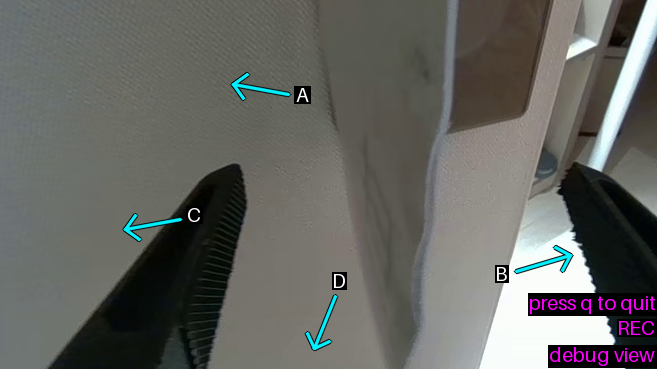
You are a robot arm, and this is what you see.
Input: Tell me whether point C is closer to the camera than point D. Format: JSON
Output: {"estimate": true}
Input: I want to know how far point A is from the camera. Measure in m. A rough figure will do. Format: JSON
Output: {"estimate_m": 0.17}
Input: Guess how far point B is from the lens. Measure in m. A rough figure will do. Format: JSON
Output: {"estimate_m": 1.14}
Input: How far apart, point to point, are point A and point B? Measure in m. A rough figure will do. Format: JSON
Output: {"estimate_m": 1.16}
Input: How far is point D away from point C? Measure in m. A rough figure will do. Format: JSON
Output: {"estimate_m": 0.15}
